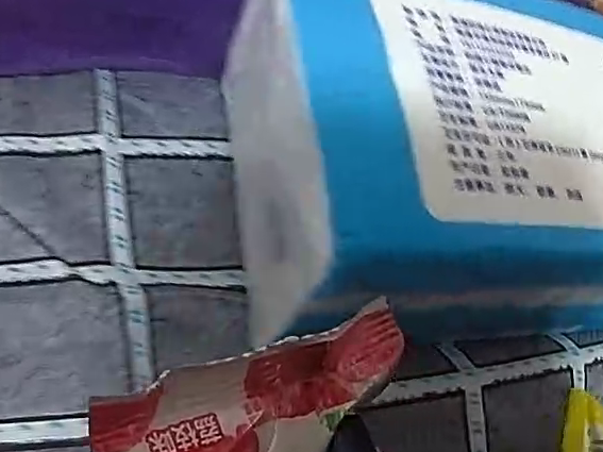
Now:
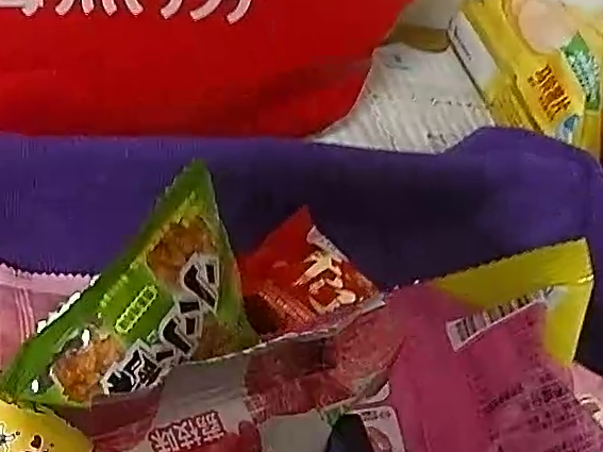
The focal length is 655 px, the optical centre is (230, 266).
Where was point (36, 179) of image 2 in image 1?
out of view
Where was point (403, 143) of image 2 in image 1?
out of view
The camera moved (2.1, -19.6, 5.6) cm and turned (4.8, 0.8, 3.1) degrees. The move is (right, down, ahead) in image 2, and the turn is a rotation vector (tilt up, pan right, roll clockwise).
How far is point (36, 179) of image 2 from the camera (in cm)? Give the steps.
In image 1: out of view, so can't triangulate
Depth ≈ 20.8 cm
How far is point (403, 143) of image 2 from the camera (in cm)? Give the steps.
In image 1: out of view, so can't triangulate
Depth ≈ 30.8 cm
